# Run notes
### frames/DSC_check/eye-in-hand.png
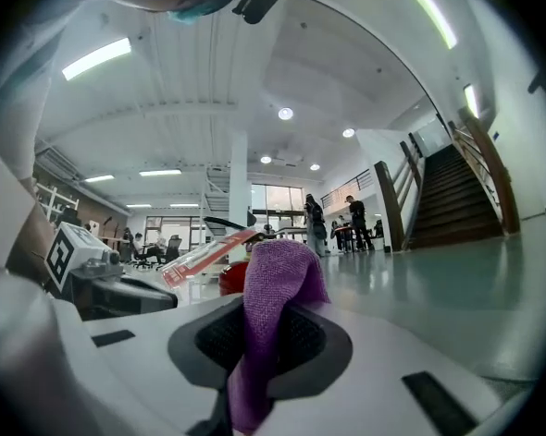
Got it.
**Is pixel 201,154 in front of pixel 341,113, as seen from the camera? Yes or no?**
yes

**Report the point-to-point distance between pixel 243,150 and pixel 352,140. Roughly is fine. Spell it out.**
six hundred twelve centimetres

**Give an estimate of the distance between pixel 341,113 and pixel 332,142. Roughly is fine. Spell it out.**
one hundred fifty-five centimetres

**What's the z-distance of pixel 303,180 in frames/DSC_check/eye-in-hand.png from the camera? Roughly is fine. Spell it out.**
eight hundred eighty-four centimetres

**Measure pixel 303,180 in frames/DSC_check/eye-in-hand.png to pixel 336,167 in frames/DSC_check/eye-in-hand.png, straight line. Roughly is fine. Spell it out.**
two hundred fourteen centimetres

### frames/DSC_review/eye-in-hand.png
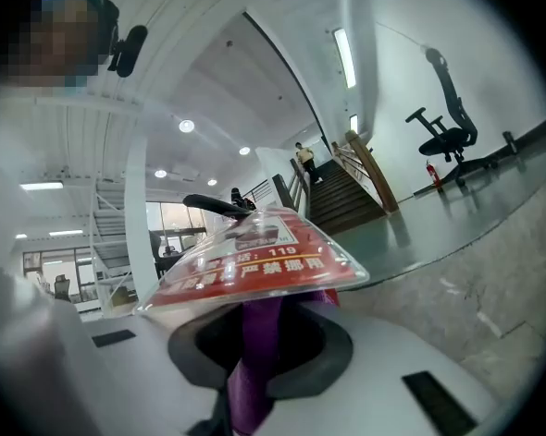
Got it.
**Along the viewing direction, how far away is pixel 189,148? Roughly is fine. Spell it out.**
five hundred four centimetres

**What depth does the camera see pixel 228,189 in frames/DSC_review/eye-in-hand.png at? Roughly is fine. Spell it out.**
eight hundred sixty-one centimetres

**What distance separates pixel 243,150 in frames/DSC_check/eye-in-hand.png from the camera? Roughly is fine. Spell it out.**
two hundred twenty-eight centimetres

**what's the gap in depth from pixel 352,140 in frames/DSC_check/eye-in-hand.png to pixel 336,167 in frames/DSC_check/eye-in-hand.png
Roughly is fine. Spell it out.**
one hundred eighty-four centimetres

